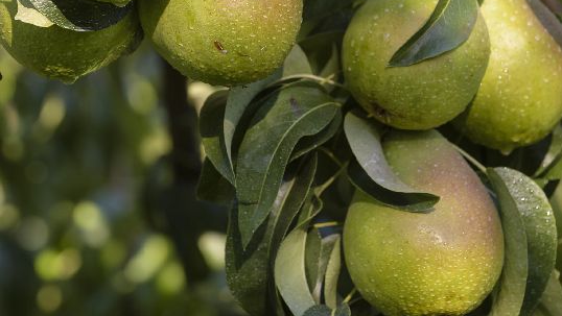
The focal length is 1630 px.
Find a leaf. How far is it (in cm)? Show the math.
Pixel: (265, 242)
Endpoints: (240, 302), (313, 154)
Apparent size = sqrt((313 - 240)^2 + (302 - 154)^2) = 165 px
Physical size: about 7.7 cm
Depth = focal length * physical size / apparent size = 1630 * 7.7 / 165 = 76.1 cm
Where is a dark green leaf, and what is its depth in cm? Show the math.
Pixel: (275, 147)
Endpoints: (243, 243), (308, 87)
Apparent size = sqrt((308 - 243)^2 + (243 - 87)^2) = 169 px
Physical size: about 7.7 cm
Depth = focal length * physical size / apparent size = 1630 * 7.7 / 169 = 74.3 cm
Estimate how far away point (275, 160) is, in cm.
73.3
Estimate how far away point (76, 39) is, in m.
0.672
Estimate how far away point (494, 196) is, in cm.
77.2
